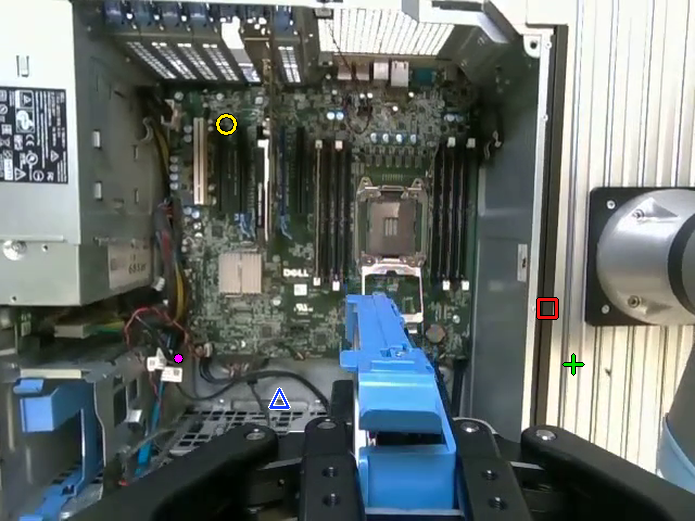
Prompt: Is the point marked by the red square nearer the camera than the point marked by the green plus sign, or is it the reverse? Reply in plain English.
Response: For the point marked by the red square versus the point marked by the green plus sign, closer to the camera is the point marked by the red square.

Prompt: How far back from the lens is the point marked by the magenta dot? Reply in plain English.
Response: The point marked by the magenta dot lies at roughly 17.1 inches from the camera.

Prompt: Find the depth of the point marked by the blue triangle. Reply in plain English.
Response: From where the picture was taken, the point marked by the blue triangle is about 19.5 inches away.

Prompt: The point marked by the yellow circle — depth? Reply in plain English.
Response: The point marked by the yellow circle is at a depth of 17.7 inches.

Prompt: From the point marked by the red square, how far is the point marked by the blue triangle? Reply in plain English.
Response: A string stretched from the point marked by the red square to the point marked by the blue triangle would measure 12.2 inches.

